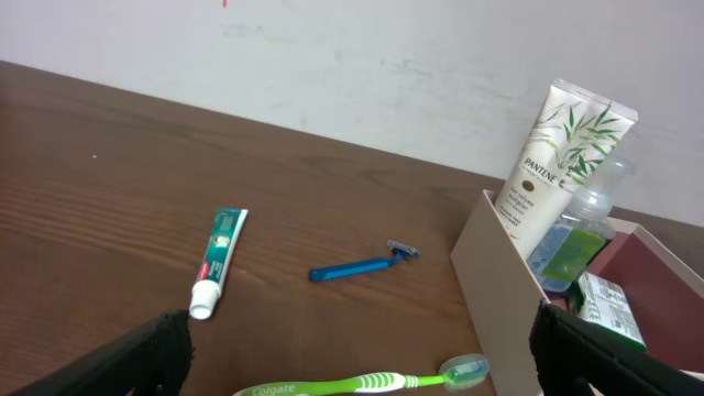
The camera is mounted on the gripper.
Of the two upright gridlines in a rule-of-thirds overlay, which one, left or right, is closer to the toothpaste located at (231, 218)?
(A) right (B) left
(B) left
Suppose the right side of the image were blacked out. Would the toothpaste be hidden?
(A) no (B) yes
(A) no
